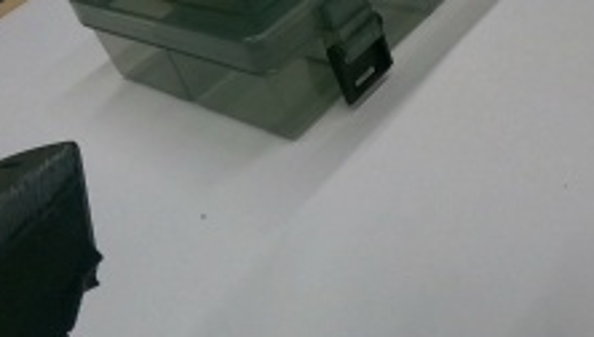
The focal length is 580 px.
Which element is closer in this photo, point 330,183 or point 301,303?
point 301,303

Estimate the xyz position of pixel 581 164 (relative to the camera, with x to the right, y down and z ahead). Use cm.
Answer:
(8.7, -0.1, 17.5)

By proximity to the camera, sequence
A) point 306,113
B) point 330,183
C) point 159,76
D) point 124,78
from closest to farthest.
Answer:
point 330,183
point 306,113
point 159,76
point 124,78

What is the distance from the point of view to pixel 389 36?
243mm

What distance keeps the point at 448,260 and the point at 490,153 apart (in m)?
0.046

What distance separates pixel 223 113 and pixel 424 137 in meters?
0.089

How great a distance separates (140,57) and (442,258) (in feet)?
0.555

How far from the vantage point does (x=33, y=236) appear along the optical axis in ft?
0.261

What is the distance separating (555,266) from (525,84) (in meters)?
0.082

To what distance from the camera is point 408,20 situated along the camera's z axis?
25.0cm

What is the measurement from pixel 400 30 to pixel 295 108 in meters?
0.065

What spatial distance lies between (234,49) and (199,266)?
74 millimetres

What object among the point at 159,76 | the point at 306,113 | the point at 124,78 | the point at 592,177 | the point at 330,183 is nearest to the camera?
the point at 592,177

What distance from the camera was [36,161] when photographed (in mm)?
86

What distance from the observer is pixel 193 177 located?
0.224m

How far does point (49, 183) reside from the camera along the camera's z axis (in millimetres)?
85

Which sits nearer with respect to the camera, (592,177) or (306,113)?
(592,177)

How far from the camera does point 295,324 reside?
16.1cm

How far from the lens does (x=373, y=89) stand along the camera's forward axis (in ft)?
0.765

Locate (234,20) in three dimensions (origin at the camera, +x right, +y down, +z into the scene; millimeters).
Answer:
(-22, -52, 207)

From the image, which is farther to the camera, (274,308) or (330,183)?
(330,183)

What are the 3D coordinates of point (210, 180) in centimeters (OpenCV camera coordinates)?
(-3.3, 0.5, 22.0)

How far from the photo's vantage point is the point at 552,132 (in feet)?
0.617
